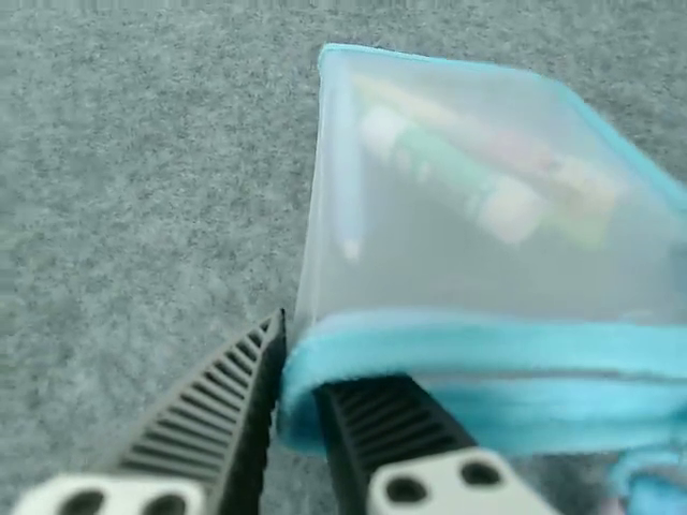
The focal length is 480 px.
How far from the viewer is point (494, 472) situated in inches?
2.50

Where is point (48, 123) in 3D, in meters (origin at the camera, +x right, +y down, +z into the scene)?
(-0.140, -0.066, 0.233)

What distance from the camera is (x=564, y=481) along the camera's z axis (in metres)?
0.161

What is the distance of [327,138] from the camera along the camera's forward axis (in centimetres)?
20.1

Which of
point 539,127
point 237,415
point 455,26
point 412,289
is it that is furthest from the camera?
point 455,26

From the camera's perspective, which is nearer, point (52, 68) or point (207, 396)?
point (207, 396)

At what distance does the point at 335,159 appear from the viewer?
0.610 feet

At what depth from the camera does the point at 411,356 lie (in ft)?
0.290

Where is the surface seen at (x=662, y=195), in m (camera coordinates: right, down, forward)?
(0.126, -0.026, 0.191)

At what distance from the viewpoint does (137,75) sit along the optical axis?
250mm

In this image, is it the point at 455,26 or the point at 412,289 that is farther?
the point at 455,26

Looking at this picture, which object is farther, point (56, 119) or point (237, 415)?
point (56, 119)

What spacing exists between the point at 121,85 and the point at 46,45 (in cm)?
5.0

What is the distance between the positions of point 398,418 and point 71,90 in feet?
0.809

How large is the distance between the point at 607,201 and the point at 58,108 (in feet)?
0.823

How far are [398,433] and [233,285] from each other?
5.58 inches

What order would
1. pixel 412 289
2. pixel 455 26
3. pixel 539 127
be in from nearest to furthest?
pixel 412 289 < pixel 539 127 < pixel 455 26

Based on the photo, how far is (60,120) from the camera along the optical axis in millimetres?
234

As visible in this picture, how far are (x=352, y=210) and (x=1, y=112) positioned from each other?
186mm

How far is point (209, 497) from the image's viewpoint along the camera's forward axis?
6.3 centimetres

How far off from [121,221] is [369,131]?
11.4cm

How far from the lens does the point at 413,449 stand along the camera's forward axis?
69 millimetres

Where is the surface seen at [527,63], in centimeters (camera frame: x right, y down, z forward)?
(10.8, -11.5, 28.3)
